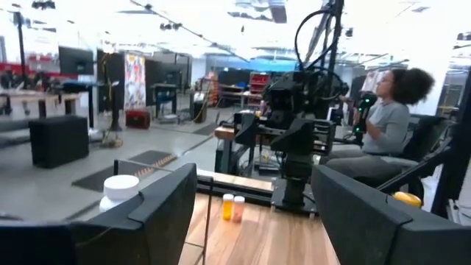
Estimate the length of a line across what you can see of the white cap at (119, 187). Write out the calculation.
Real span ≈ 4.8 cm
Edges: (104, 187), (137, 187)
Span in the image = 137 - 104 = 33 px
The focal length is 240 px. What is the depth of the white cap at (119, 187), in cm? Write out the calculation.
Depth = focal length · real span / span in the image = 240 · 4.8 / 33 = 34.9 cm
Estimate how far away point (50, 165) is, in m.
2.852
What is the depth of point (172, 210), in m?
0.076
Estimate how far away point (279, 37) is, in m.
4.875
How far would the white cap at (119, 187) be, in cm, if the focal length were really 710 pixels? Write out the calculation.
Depth = focal length · real span / span in the image = 710 · 4.8 / 33 = 103.3 cm
